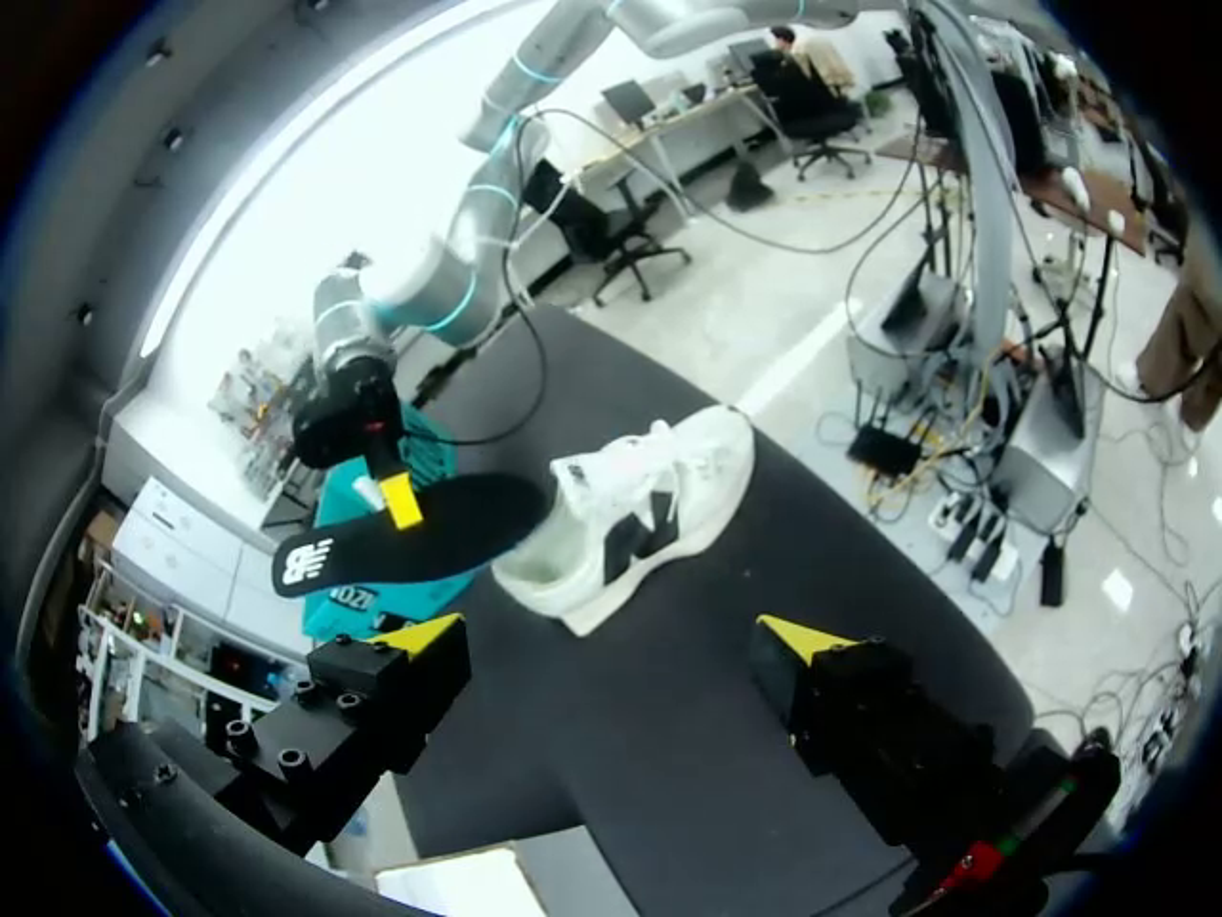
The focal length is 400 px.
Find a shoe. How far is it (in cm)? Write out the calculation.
Position in the image: (642, 505)
Edges: (508, 593), (746, 420)
Apparent size = sqrt((746 - 508)^2 + (593 - 420)^2) = 294 px
Actual size: about 28.3 cm
Depth = focal length * actual size / apparent size = 400 * 28.3 / 294 = 38.5 cm
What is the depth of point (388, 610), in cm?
50.3
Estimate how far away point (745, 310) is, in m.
1.725
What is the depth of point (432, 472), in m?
0.649
